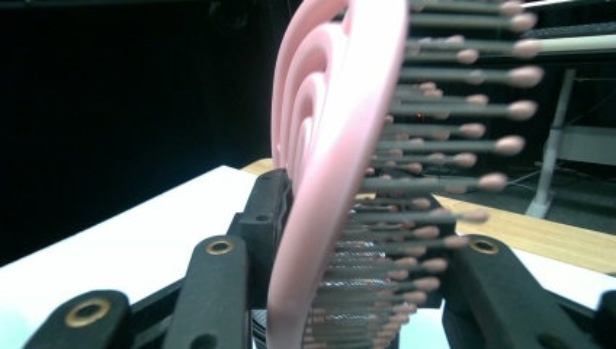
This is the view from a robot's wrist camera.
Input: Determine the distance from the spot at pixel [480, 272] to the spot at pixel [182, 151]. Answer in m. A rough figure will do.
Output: about 1.25 meters
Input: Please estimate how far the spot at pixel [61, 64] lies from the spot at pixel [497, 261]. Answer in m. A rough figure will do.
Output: about 1.13 meters
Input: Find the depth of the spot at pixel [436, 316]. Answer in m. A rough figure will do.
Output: about 0.25 meters
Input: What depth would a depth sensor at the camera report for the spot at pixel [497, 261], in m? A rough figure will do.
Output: about 0.07 meters
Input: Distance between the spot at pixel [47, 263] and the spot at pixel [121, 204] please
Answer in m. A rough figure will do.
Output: about 0.77 meters
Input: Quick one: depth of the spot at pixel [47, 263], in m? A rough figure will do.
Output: about 0.37 meters
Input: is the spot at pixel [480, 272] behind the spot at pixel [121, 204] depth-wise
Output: nope
